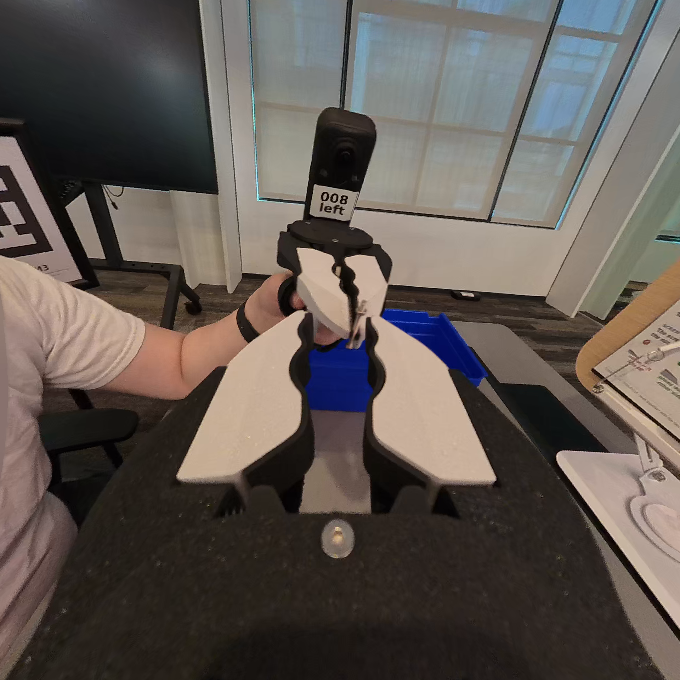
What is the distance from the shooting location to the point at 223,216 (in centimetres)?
230.8

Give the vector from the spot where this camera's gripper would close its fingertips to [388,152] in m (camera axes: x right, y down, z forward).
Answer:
(0.429, -1.654, 2.385)

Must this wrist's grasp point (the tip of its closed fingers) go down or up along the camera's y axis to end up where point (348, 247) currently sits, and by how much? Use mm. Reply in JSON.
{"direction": "up", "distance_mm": 65}

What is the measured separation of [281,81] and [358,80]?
2.011 ft

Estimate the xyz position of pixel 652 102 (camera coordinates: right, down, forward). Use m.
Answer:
(2.485, -1.887, 2.271)

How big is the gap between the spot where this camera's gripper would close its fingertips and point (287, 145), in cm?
289.1

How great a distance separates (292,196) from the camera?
2.655 meters

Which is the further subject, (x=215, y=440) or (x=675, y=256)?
(x=675, y=256)

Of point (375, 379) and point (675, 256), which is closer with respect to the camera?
point (375, 379)

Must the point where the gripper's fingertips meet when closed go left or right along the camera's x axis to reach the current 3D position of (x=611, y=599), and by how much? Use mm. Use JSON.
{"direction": "right", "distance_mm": 44}

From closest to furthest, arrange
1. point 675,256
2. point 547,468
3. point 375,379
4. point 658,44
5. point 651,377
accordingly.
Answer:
point 547,468, point 375,379, point 651,377, point 658,44, point 675,256

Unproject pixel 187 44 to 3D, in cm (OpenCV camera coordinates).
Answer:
(-60.9, -118.4, 114.3)

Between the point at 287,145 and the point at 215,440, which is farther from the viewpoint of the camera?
the point at 287,145

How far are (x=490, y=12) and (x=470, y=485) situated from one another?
3372 millimetres

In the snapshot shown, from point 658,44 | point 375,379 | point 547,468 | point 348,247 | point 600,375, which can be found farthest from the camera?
point 658,44

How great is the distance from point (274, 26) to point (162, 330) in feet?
9.307

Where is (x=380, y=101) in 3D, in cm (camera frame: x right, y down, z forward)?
(33.6, -195.8, 234.2)

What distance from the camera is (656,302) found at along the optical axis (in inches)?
13.63

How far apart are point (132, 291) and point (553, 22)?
3931 mm

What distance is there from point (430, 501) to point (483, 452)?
0.017 m

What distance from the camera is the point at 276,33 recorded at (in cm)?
210.8

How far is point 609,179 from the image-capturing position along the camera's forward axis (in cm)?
258.8

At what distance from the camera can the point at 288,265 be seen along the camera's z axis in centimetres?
20.0

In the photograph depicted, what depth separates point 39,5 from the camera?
3.457 ft

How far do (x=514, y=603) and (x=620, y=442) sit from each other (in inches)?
24.52

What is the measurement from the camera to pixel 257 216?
8.729 ft

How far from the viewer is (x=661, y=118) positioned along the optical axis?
7.242 feet
